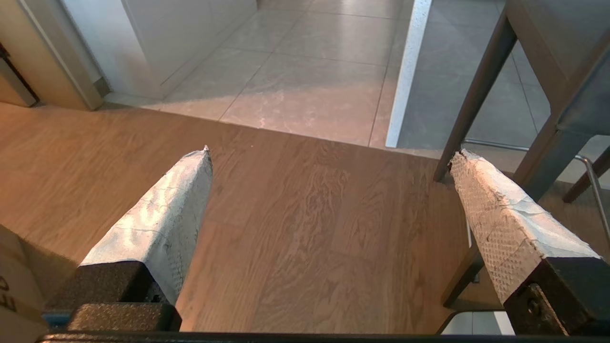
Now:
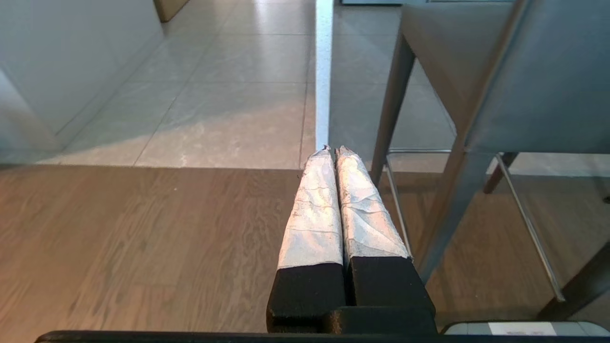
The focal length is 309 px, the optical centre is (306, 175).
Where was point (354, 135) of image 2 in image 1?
[427, 122]
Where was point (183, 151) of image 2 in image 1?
[263, 114]
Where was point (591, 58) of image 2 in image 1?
out of view
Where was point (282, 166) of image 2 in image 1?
[352, 141]
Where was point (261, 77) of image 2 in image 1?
[342, 56]
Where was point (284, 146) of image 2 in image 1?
[356, 124]
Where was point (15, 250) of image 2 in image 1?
[122, 174]
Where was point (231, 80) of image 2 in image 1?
[314, 56]
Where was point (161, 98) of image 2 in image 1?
[248, 65]
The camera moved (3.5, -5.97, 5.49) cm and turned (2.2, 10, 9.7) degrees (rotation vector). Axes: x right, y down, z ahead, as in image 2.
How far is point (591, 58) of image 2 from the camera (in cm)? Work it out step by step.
Same point in image 1: out of view, so can't triangulate
Depth by eye ~ 28.2 cm
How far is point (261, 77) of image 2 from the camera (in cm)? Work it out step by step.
Same point in image 1: (342, 56)
Lens distortion: small
Without the rotation = (342, 56) rotated by (-2.2, -10, -9.7) degrees = (269, 70)
Shift in x = 269 - 261 = 8 px, too small to triangulate
Depth by eye ~ 153.5 cm
